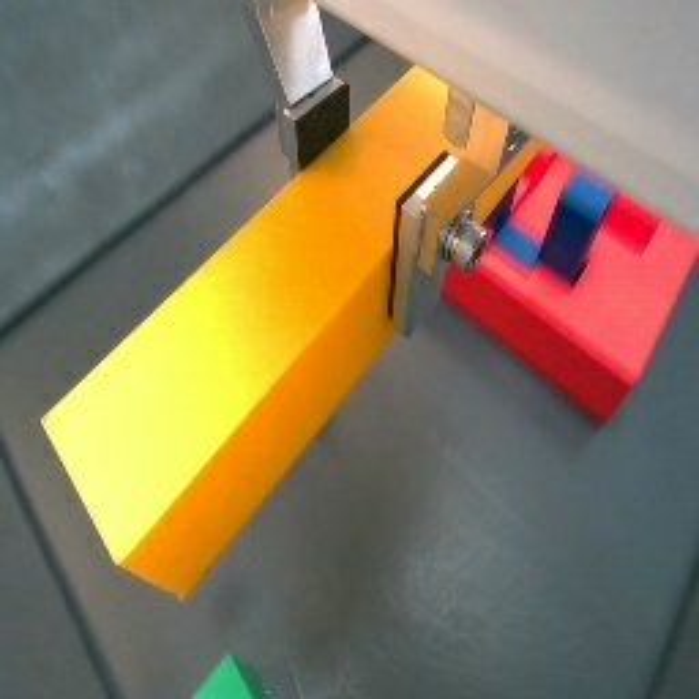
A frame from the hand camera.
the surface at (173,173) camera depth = 489 mm
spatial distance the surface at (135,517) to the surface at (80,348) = 362 mm
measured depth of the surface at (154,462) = 110 mm
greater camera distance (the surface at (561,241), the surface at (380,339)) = The surface at (561,241)
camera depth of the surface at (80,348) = 406 mm
